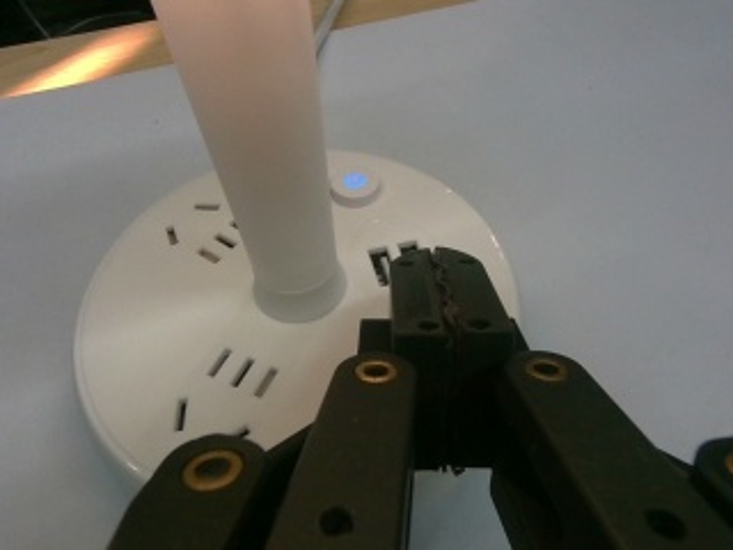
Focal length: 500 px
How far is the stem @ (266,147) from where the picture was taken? 3.5 inches
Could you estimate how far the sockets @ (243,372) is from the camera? 4.7 inches
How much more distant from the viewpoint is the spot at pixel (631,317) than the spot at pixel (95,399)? 1.6 inches
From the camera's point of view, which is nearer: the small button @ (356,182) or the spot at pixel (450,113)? the small button @ (356,182)
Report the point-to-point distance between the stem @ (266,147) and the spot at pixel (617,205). 6.0 inches
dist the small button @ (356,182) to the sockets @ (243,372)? 2.7 inches
